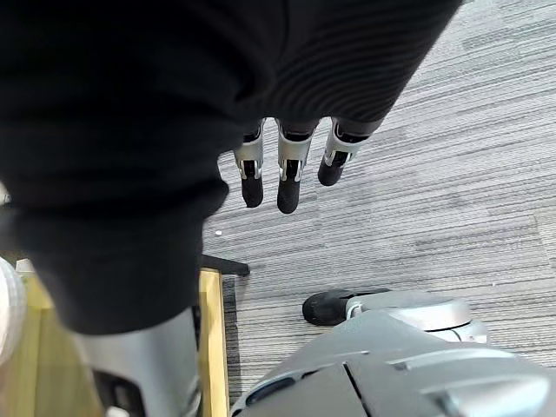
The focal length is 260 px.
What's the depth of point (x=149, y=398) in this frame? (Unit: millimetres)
52 mm, roughly.
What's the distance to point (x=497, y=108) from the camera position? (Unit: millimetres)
I'd estimate 476 mm.
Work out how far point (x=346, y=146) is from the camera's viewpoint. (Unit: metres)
Point (x=346, y=146) sits about 0.136 m away.
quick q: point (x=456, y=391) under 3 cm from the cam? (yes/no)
no
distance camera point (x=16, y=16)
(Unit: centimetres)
About 3.1 cm.
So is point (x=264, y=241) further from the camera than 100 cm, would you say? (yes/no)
no
